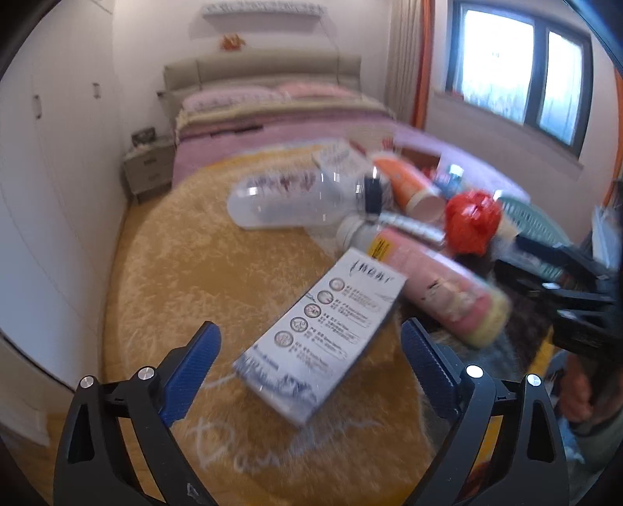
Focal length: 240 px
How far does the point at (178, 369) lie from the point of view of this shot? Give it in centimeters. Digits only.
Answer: 7
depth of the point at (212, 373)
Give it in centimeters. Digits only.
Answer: 15
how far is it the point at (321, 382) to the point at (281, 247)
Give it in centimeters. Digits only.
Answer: 15
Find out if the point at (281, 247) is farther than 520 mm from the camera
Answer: No.
